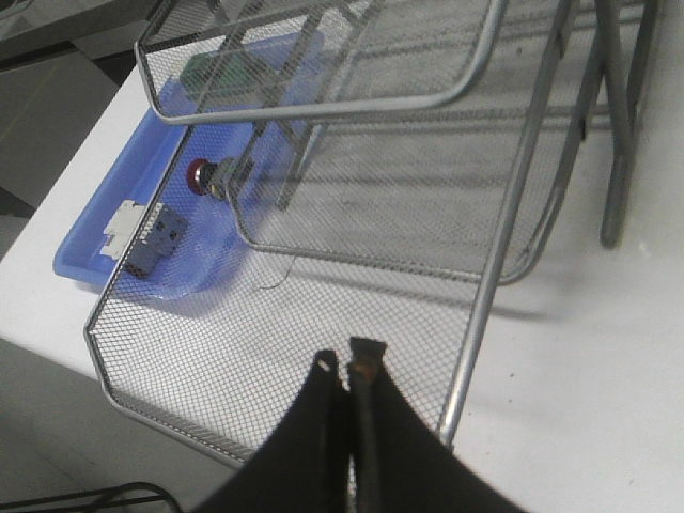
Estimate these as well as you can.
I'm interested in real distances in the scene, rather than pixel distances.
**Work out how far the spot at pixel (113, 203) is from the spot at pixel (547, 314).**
50.6 cm.

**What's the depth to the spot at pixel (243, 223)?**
47.4 cm.

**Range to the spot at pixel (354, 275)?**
40.9 cm.

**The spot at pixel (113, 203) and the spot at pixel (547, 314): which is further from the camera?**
The spot at pixel (113, 203).

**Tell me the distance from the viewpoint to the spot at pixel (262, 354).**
41.3 cm.

